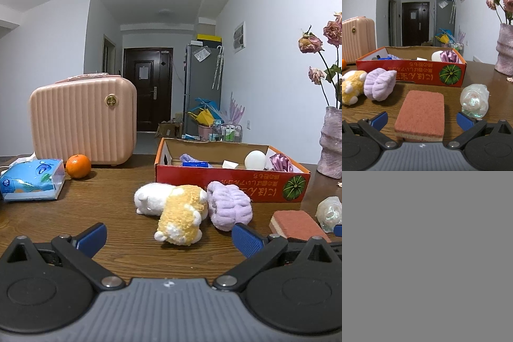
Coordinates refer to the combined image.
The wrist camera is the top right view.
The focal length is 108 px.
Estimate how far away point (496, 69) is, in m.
0.444
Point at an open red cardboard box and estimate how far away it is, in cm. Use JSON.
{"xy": [422, 75], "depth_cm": 29.1}
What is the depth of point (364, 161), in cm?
3.8
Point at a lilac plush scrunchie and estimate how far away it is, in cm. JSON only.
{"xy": [379, 84], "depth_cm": 21.1}
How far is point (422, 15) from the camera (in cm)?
388.9
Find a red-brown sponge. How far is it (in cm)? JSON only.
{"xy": [421, 111], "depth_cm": 16.9}
